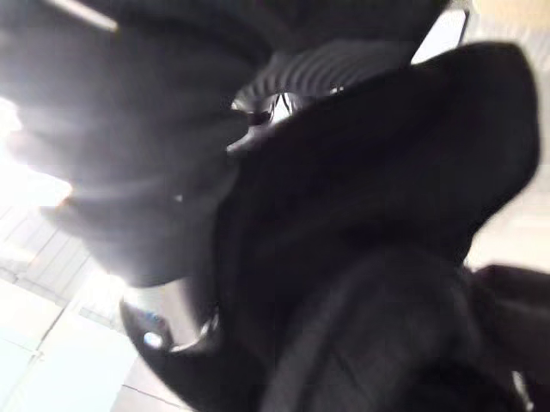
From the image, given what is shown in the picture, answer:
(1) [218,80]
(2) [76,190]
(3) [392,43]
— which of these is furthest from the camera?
(3) [392,43]

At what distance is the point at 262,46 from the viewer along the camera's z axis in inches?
3.68

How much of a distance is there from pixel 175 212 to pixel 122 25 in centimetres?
5.5

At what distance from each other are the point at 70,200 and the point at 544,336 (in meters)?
0.167

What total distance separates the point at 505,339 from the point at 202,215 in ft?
0.360

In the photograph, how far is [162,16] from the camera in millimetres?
76

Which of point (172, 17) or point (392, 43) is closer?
point (172, 17)

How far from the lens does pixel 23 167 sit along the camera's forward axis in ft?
0.320

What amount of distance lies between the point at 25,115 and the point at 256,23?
0.075 metres

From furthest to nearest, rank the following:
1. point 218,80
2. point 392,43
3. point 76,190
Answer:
point 392,43 → point 76,190 → point 218,80

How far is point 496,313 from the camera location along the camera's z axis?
0.302 ft

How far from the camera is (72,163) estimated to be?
0.094m

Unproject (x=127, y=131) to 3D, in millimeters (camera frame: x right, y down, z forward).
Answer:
(-45, -29, 92)

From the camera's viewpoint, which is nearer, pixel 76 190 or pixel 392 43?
pixel 76 190

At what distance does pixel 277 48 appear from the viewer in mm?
118

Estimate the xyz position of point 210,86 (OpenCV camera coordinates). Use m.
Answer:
(-0.013, -0.034, 0.070)

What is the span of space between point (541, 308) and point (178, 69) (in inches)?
5.33

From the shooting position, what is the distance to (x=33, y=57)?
7.4 centimetres

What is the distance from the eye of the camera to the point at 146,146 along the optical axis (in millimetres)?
96

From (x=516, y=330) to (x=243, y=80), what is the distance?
121mm

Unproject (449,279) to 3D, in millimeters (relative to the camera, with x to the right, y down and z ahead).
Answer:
(71, 23, 104)

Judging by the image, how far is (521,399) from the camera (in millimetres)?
87

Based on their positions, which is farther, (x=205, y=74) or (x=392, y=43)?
(x=392, y=43)
